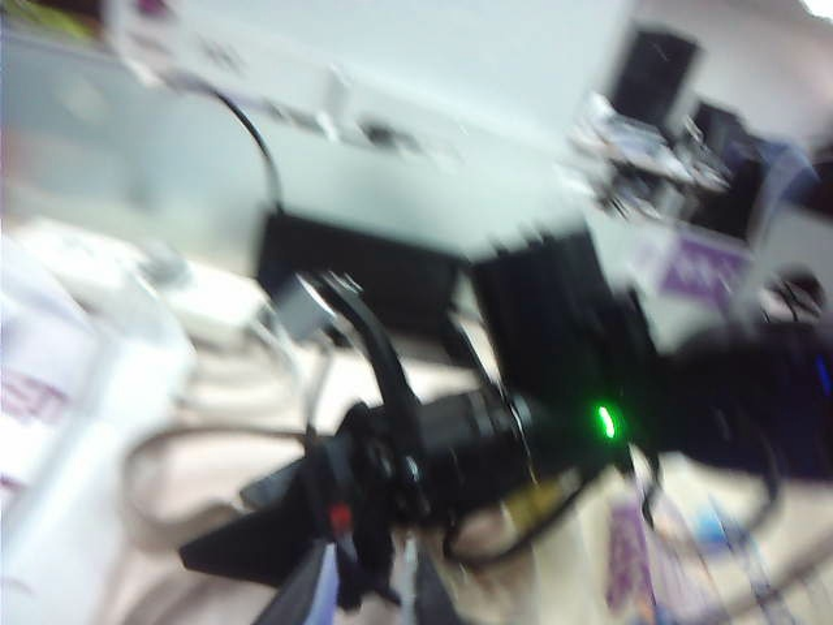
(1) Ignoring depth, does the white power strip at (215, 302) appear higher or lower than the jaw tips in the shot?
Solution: In the shot, the white power strip at (215, 302) appears higher than the jaw tips.
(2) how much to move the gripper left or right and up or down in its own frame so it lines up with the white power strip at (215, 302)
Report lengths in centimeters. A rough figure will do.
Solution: Go 17 centimeters left and 15 centimeters down.
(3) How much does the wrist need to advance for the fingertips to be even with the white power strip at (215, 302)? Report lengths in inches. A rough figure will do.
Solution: 14 inches from the fingertips.
